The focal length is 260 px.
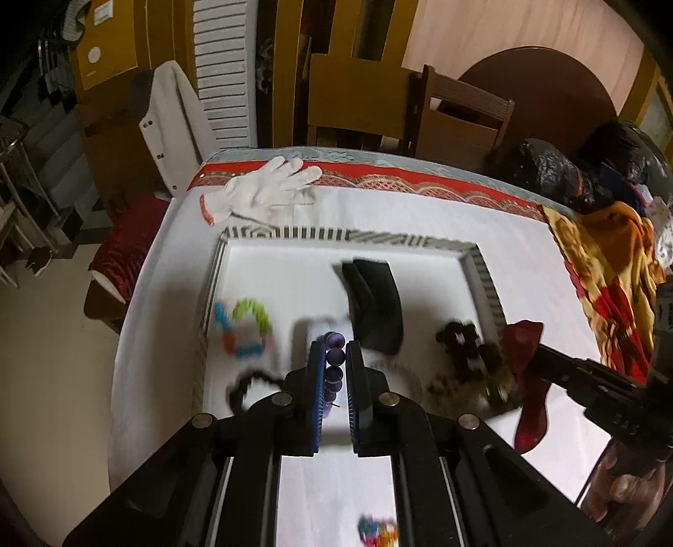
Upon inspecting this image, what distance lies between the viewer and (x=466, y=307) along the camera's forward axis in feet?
1.00

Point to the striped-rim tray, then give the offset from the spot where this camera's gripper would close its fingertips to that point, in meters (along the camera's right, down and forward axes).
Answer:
(484, 278), offset (0.193, -0.040, 0.171)

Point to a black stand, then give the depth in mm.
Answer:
(374,307), 258 mm

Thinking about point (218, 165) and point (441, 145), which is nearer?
point (218, 165)

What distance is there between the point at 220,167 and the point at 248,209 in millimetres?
146

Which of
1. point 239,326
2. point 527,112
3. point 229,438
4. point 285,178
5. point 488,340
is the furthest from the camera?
point 527,112

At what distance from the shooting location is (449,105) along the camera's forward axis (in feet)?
2.65

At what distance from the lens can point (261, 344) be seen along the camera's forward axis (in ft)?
0.82

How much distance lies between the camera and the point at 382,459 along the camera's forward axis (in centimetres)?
20.5

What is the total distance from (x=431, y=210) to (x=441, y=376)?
0.892 ft

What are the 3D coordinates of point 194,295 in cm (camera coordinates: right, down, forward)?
(-16.7, 1.4, 26.8)

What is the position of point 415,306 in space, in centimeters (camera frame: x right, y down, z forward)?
(9.3, 2.8, 29.7)

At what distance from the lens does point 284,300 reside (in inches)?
10.96

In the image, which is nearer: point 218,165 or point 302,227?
point 302,227

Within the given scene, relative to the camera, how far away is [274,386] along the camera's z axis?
23.0 cm

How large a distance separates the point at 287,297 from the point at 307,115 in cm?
74.2

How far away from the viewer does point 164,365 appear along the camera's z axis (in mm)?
221

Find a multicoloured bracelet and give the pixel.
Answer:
(248, 328)

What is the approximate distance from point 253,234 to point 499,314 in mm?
313

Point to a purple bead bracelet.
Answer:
[333, 366]

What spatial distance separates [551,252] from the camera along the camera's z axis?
413 millimetres
